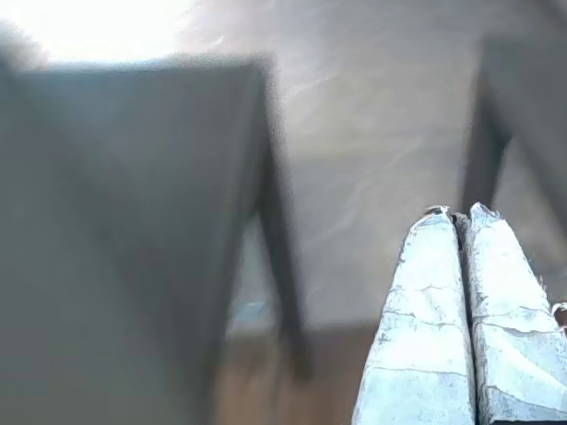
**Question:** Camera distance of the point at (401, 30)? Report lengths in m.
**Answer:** 2.020 m, roughly.

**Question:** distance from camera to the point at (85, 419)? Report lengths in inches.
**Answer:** Looks like 11.7 in.

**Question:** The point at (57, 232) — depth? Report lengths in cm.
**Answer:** The camera is 21.6 cm from the point at (57, 232).

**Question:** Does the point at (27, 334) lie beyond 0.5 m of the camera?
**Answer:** No

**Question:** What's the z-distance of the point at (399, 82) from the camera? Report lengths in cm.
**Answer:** Maybe 176.8 cm.

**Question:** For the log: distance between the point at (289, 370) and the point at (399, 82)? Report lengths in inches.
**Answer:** It comes to 40.8 in.

